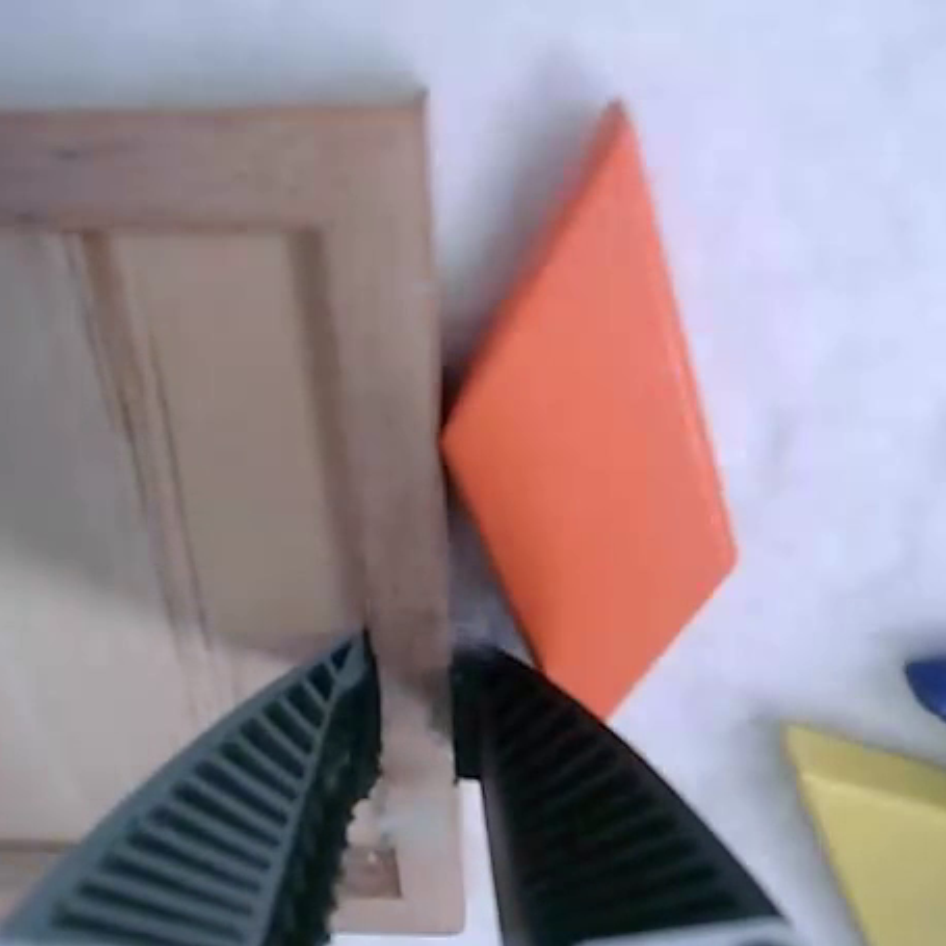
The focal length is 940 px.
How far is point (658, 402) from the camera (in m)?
0.088
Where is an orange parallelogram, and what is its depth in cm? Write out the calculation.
Location: (583, 460)
Edges: (442, 452), (697, 390)
Apparent span = sqrt((697 - 442)**2 + (452 - 390)**2) = 262 px
Real span ~ 2.5 cm
Depth = focal length * real span / apparent span = 940 * 2.5 / 262 = 9.0 cm
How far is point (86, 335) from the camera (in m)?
0.105
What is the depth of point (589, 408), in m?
0.088
